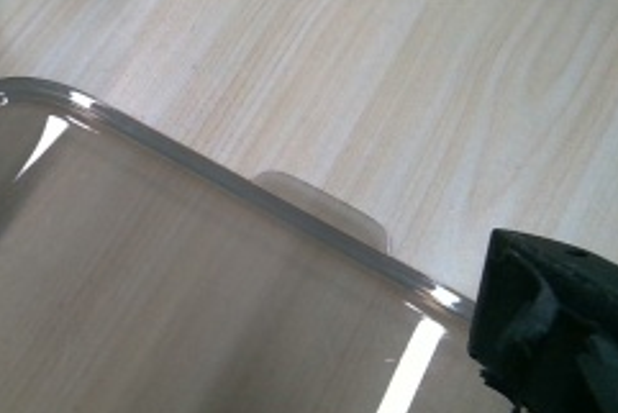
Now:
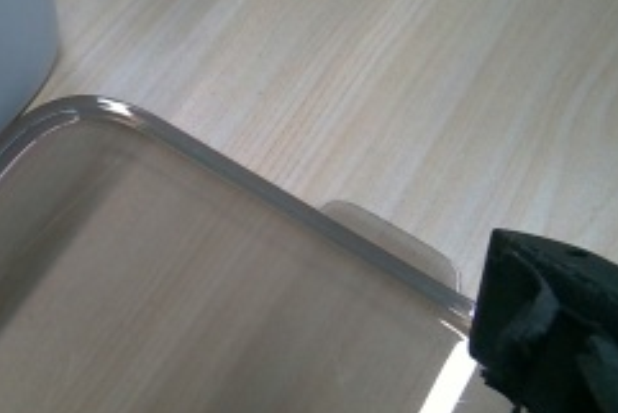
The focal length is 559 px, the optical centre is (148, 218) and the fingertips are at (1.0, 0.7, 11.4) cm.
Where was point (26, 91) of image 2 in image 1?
out of view
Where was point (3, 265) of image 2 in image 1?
out of view
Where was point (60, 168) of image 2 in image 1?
out of view
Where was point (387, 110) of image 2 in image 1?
[319, 79]
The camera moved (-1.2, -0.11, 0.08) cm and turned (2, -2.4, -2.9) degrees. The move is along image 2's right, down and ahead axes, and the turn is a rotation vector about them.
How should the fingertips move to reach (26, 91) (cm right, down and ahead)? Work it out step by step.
In image 1: out of view, so can't triangulate
Depth ≈ 18.5 cm
Right of the camera = (x - centre x) × depth / focal length = (26 - 148) × 18.5 / 559 = -4.0 cm
Down from the camera = (y - centre y) × depth / focal length = (91 - 218) × 18.5 / 559 = -4.2 cm
From the fingertips = (right, down, depth) - fingertips = (-4.0, -4.2, 18.5) - (1.0, 0.7, 11.4) = (-5.0, -4.9, 7.1) cm
Is that point where the fingertips would close? no
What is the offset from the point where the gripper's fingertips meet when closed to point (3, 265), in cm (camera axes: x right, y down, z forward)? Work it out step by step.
In image 1: out of view, so can't triangulate
Depth ≈ 17.0 cm
Right of the camera = (x - centre x) × depth / focal length = (3 - 148) × 17.0 / 559 = -4.4 cm
Down from the camera = (y - centre y) × depth / focal length = (265 - 218) × 17.0 / 559 = 1.4 cm
From the fingertips = (right, down, depth) - fingertips = (-4.4, 1.4, 17.0) - (1.0, 0.7, 11.4) = (-5.4, 0.7, 5.6) cm
Is that point where the fingertips would close? no
